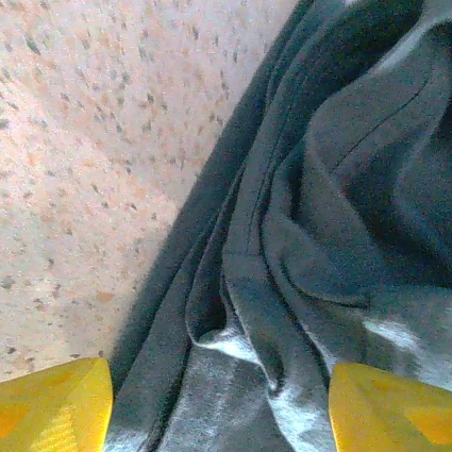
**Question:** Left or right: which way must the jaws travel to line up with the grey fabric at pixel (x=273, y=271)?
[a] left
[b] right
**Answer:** b

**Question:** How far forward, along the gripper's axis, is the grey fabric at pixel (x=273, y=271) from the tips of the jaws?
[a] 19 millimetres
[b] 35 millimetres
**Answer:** b

